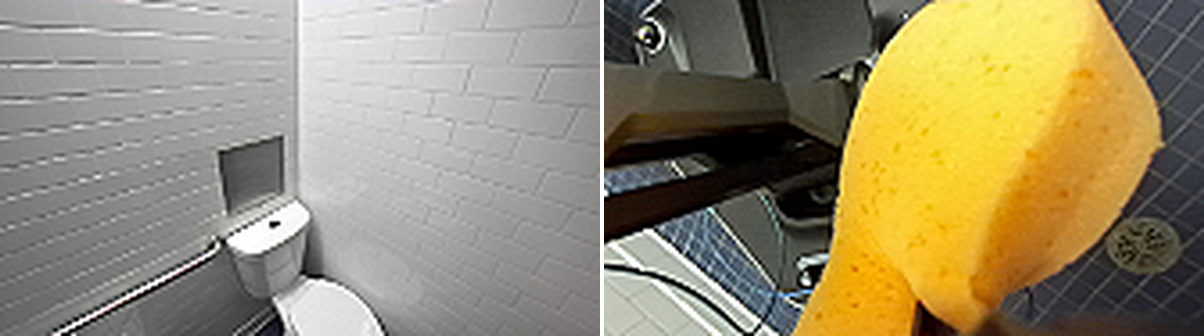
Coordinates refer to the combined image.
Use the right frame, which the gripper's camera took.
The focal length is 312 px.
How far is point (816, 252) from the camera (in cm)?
45.9
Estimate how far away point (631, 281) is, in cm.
87.2
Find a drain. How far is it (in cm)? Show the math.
Position in the image: (1141, 245)
Endpoints: (1142, 219), (1142, 273)
Span in pixels = 273 - 219 = 54 px
Actual span ~ 11.7 cm
Distance = focal length * actual span / span in pixels = 312 * 11.7 / 54 = 67.6 cm
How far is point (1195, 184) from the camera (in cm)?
58.7
